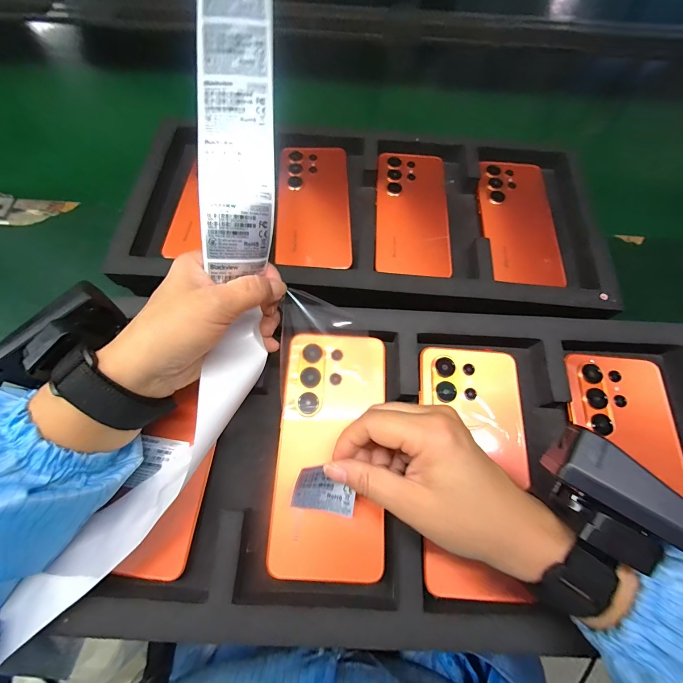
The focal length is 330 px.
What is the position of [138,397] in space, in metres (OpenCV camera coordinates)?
(-0.121, 0.034, 0.197)

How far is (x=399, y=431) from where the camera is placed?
0.597ft

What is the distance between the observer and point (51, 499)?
0.167 meters

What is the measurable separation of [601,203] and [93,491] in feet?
7.382

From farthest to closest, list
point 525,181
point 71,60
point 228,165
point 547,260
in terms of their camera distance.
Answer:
1. point 71,60
2. point 525,181
3. point 547,260
4. point 228,165

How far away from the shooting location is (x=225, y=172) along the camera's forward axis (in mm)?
199

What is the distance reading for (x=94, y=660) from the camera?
0.383 m

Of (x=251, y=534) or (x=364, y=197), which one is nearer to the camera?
(x=251, y=534)

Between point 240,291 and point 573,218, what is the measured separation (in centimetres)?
36.7

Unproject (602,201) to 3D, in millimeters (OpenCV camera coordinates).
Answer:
(1318, -706, 1675)

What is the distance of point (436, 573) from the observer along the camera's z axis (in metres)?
0.216

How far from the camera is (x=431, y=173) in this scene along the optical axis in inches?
14.90

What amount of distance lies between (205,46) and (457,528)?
0.309 metres

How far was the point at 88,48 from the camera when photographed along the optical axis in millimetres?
820

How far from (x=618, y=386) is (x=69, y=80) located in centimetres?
124.8

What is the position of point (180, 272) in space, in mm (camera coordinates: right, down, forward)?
(-99, -42, 204)

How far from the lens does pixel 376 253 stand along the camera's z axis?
33.5 cm

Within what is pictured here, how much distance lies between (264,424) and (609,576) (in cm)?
21.8

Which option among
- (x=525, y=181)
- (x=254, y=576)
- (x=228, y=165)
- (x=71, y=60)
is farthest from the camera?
(x=71, y=60)

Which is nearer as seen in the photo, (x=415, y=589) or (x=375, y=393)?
(x=415, y=589)

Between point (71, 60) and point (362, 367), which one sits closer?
point (362, 367)

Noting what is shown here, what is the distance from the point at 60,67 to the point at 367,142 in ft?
2.996

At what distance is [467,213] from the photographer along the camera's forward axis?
0.376 metres
